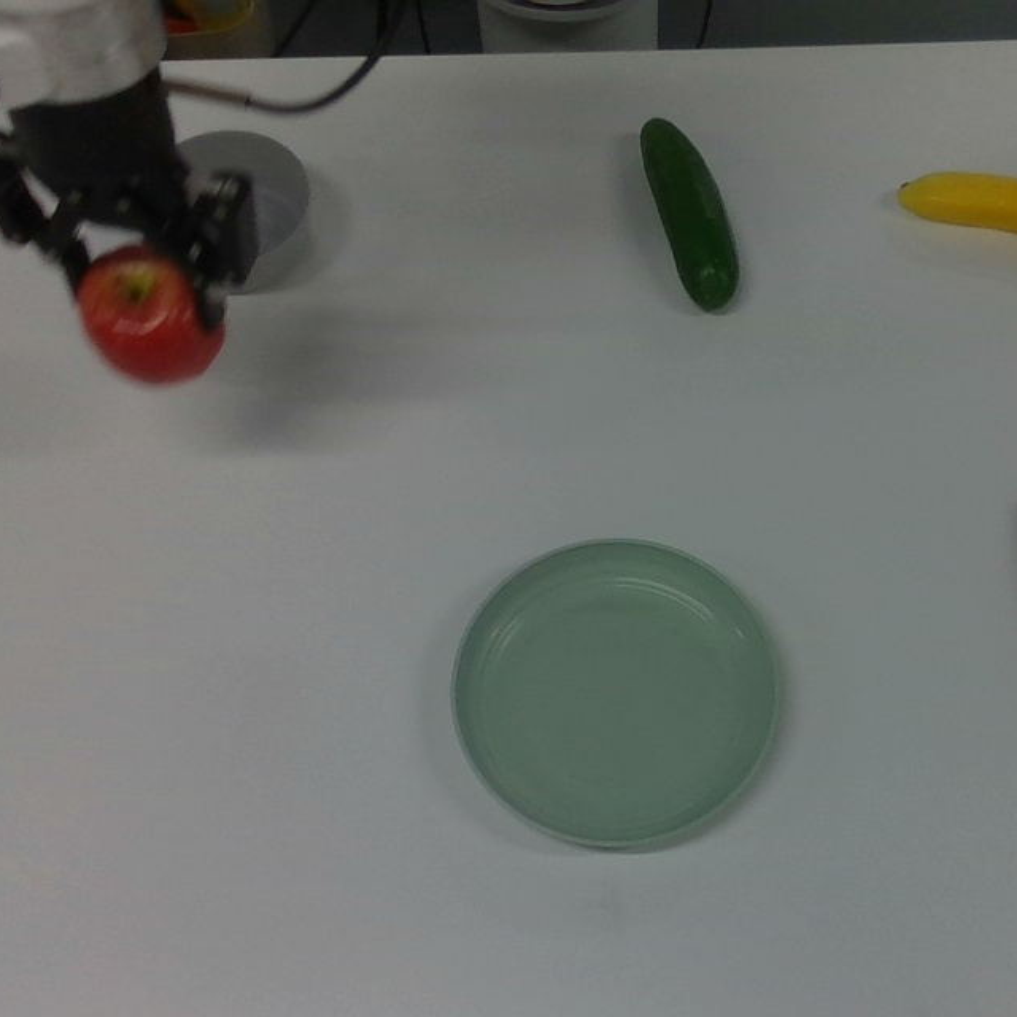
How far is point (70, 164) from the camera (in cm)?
67.2
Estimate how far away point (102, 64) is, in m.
0.627
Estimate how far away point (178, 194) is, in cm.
71.4
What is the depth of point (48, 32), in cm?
60.4
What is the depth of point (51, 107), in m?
0.647
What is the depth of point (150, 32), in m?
0.640
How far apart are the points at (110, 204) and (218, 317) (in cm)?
8.8
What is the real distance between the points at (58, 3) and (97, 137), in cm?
7.4
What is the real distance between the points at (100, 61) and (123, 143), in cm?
5.2
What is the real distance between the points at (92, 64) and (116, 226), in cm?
12.7
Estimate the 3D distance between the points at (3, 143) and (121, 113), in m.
0.104
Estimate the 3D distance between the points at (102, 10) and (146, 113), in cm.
6.7
